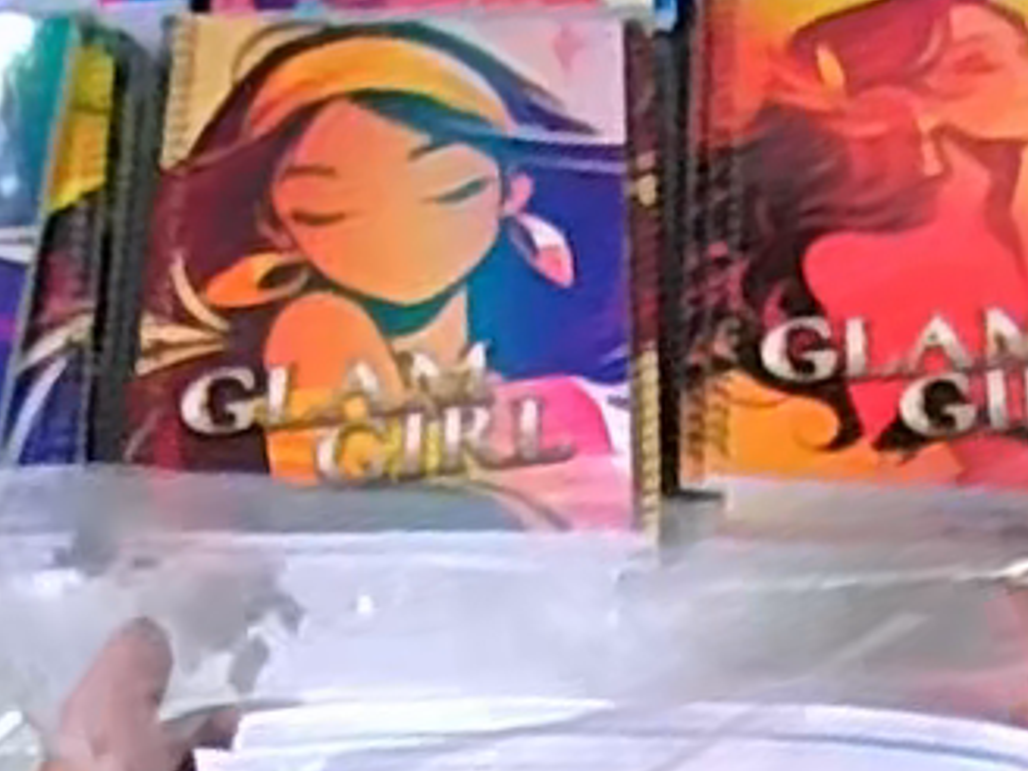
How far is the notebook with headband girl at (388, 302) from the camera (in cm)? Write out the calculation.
Edge pixels: (140, 272), (655, 268)
Actual span ≈ 15.9 cm
Span in pixels = √((655 - 140)² + (272 - 268)²) = 515 px
Focal length ≈ 1970 px
Distance from the camera = focal length × actual span / span in pixels = 1970 × 15.9 / 515 = 60.8 cm
